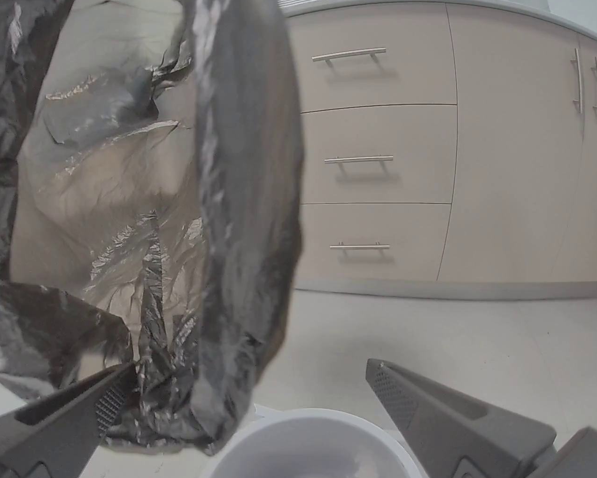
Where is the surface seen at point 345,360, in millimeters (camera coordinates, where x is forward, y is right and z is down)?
(582, 127, 303)

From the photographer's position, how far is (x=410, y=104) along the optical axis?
1.557 ft

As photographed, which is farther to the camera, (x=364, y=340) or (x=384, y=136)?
(x=364, y=340)

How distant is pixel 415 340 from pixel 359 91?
2.041 feet

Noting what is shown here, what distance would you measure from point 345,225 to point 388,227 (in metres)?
0.107

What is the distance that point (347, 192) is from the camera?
1.954 ft

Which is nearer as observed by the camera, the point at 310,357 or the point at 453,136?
the point at 453,136

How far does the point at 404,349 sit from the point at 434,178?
1.389ft

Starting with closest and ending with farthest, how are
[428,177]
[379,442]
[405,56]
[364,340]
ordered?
[379,442] → [405,56] → [428,177] → [364,340]

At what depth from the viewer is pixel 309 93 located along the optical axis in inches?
19.77

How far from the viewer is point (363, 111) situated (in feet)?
1.640

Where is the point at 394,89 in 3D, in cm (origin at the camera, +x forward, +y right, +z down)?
(46.5, 21.4, -31.0)

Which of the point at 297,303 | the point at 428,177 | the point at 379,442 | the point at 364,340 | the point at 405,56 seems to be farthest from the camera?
the point at 297,303

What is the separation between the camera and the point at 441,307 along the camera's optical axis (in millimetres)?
711

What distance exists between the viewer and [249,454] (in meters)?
0.228

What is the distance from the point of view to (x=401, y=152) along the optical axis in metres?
0.525

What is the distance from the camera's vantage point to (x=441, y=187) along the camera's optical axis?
540mm

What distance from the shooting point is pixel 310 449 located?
0.883 ft

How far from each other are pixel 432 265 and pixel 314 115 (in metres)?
0.486

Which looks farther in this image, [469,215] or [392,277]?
[392,277]

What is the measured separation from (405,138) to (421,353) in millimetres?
515

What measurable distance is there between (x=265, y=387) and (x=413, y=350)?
386mm

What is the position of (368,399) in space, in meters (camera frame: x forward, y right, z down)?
(0.483, 0.169, 0.351)
